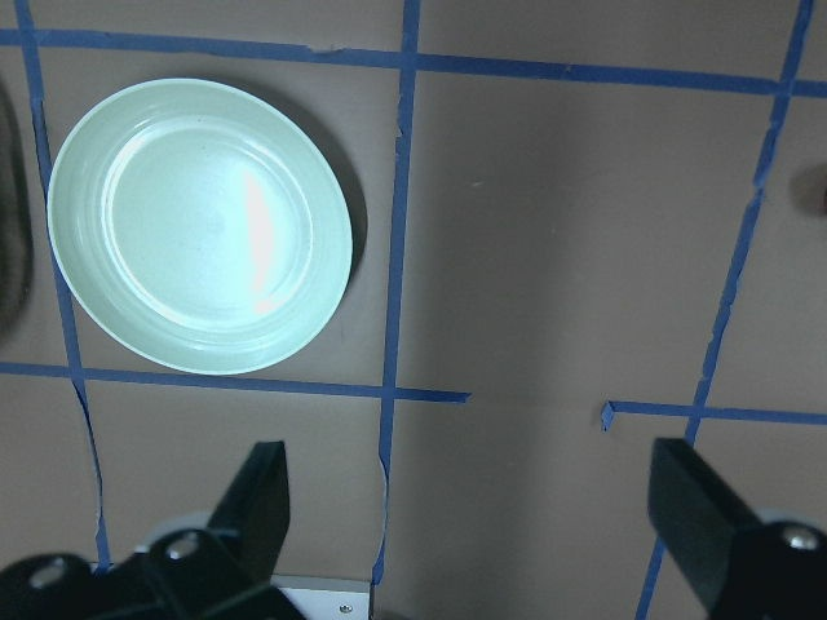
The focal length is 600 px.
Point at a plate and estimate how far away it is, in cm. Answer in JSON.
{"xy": [199, 222], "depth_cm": 40.9}
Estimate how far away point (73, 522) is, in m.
0.512
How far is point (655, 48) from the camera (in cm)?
37.3
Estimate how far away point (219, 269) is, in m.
0.421
